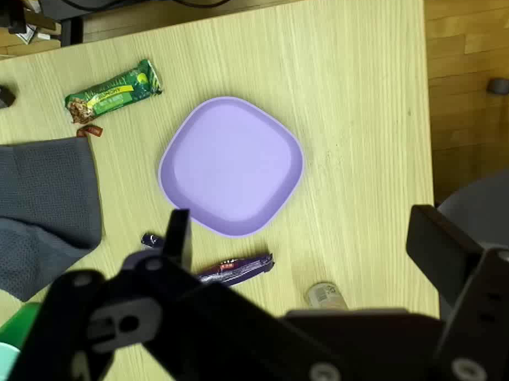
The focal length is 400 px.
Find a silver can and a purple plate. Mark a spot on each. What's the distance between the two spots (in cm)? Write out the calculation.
Silver can: pixel (326, 297), depth ≈ 61.0 cm
Purple plate: pixel (231, 159), depth ≈ 58.9 cm
Gap across the image ≈ 25.2 cm
Depth gap = 61.0 - 58.9 = 2.1 cm
Straight-line distance = sqrt(gap across the image^2 + depth gap^2) = sqrt(25.2^2 + 2.1^2) = 25.3 cm
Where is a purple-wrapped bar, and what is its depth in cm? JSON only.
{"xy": [239, 269], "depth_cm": 61.0}
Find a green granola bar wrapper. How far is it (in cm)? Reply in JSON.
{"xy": [113, 93], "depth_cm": 53.5}
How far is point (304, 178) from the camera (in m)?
0.598
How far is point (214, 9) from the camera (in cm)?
122.4
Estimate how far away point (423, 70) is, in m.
0.557
